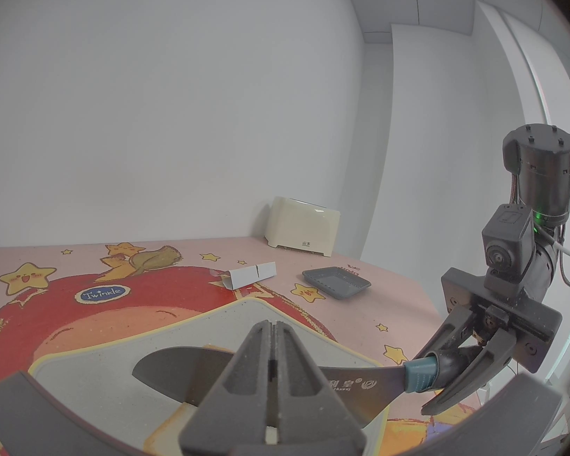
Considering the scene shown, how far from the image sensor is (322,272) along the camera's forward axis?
0.395 m

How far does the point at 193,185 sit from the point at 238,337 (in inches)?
12.90

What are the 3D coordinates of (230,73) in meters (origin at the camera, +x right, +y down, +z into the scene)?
(-0.123, -0.370, 0.343)

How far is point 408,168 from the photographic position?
763 mm

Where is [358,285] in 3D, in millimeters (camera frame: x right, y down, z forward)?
(157, 120, 363)

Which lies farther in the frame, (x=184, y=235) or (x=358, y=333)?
(x=184, y=235)

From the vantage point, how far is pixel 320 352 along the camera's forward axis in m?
0.156

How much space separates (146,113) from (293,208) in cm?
41.9

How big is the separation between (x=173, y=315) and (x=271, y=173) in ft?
1.673

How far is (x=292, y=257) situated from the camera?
48.5 centimetres

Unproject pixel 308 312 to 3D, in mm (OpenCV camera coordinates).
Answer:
(33, 114, 232)

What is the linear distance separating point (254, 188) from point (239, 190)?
2.48 inches

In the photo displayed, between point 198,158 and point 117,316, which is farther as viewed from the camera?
point 198,158

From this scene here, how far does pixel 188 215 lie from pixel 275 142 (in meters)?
0.361

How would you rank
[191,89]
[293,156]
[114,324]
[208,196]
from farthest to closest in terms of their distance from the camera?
[293,156]
[208,196]
[191,89]
[114,324]

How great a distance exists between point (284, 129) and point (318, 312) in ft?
1.860

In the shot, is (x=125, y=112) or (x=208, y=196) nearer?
(x=125, y=112)

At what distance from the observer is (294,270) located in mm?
386

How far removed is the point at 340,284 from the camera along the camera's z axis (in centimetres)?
35.3

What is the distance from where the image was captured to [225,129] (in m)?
0.387

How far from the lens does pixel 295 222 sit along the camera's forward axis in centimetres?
53.3

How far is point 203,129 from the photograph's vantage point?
1.118 ft

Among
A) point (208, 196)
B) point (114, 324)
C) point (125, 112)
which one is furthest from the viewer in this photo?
point (208, 196)
